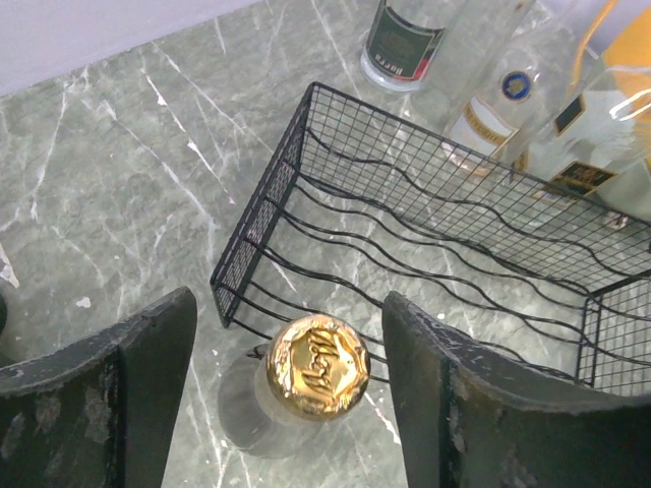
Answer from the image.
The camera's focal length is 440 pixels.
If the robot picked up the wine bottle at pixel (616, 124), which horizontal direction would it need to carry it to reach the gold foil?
Left.
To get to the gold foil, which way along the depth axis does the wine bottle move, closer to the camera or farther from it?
Closer.
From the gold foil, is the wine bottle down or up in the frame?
Up.
